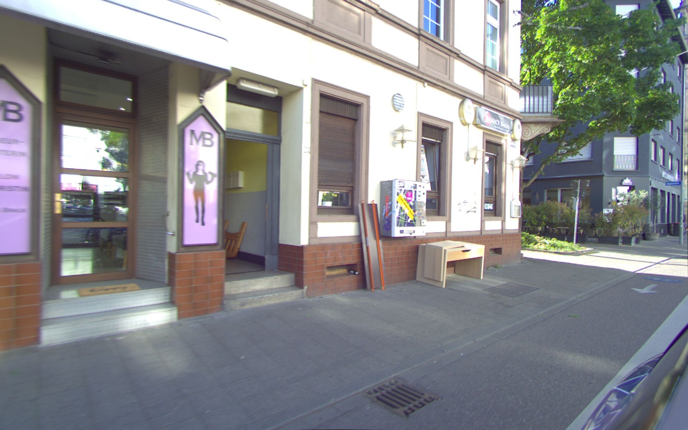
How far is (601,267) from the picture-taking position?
9.89 m

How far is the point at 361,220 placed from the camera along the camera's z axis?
6.38m

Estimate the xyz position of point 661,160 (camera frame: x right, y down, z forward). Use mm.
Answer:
(21891, -3291, 24180)

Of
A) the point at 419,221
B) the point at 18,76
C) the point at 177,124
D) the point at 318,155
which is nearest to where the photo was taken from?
the point at 18,76

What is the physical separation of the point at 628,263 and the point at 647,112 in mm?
6951

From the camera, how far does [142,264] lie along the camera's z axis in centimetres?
501

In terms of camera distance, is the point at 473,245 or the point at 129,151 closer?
the point at 129,151

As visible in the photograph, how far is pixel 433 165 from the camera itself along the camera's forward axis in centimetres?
864

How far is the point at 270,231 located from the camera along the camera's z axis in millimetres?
6052

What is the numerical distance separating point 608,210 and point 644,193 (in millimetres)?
2970

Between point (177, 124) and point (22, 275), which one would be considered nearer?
point (22, 275)

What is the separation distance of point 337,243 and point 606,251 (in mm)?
14024

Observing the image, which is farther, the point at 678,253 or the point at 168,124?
the point at 678,253

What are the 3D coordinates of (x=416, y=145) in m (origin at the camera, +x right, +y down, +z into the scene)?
(1.63, -1.33, 7.48)

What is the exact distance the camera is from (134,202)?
5.12m

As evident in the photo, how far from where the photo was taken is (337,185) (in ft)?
20.8

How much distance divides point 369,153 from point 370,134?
33 cm

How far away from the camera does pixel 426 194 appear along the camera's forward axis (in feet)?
26.3

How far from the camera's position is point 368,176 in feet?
21.5

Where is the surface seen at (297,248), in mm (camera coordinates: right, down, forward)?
(-673, 575, 5702)

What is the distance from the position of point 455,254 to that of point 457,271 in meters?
1.43

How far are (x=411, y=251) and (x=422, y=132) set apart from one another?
8.14ft

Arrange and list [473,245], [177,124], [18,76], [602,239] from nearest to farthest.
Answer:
1. [18,76]
2. [177,124]
3. [473,245]
4. [602,239]
